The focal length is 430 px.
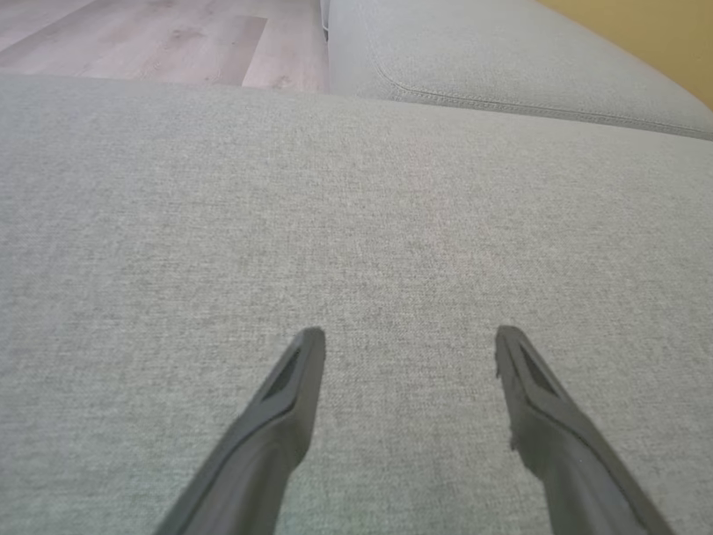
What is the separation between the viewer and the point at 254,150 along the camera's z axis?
0.241 m

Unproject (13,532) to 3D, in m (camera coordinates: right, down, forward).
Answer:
(-0.081, 0.062, 0.101)

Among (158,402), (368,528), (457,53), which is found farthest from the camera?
(457,53)

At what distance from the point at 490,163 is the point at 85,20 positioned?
6.683ft

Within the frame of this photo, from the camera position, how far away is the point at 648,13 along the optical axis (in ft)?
2.669

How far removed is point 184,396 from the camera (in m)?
0.128

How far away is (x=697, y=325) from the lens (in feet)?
0.531

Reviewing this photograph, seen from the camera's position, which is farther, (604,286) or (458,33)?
(458,33)

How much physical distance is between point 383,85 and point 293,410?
1.748 feet

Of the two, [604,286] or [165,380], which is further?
[604,286]

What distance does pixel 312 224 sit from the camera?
7.56 inches

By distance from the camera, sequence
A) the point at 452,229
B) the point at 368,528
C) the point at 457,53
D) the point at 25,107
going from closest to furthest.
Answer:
the point at 368,528, the point at 452,229, the point at 25,107, the point at 457,53

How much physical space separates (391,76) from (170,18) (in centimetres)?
173.0

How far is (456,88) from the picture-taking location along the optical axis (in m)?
0.517

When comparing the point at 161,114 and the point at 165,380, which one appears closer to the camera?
the point at 165,380

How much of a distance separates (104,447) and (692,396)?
189 millimetres

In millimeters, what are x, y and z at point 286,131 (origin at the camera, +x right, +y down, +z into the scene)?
(-40, -79, 264)

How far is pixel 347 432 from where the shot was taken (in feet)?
0.401

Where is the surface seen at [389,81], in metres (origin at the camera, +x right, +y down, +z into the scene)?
(0.042, -0.226, 0.540)

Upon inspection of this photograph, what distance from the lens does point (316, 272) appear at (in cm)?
17.0

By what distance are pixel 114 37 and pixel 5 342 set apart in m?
1.842

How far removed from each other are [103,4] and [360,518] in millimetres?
2425

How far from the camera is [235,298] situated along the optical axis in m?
0.157
